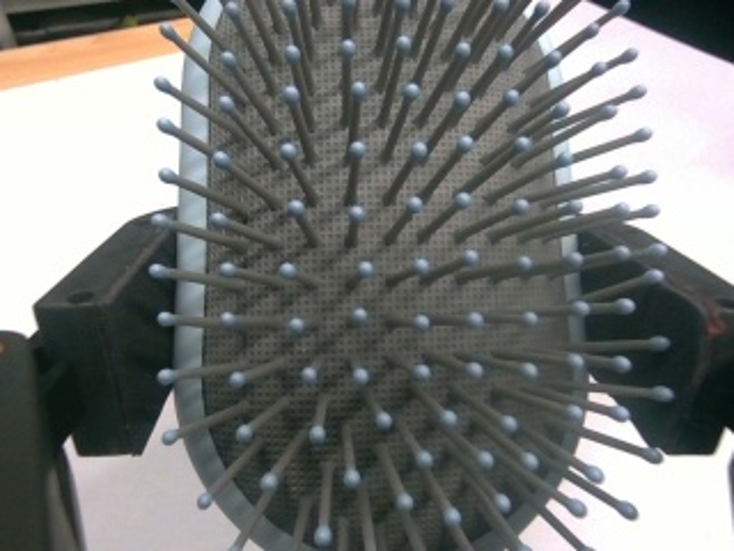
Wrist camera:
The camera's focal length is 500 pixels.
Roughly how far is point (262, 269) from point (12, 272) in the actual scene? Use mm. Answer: ~186 millimeters
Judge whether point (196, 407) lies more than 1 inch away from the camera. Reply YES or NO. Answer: YES
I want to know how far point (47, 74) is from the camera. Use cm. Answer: Around 34.8 centimeters.
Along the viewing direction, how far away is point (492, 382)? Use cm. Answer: It's roughly 8.9 centimeters from the lens.
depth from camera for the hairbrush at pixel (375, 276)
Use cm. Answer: 9.0 centimeters or so.
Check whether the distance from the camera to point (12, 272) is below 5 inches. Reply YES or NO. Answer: NO
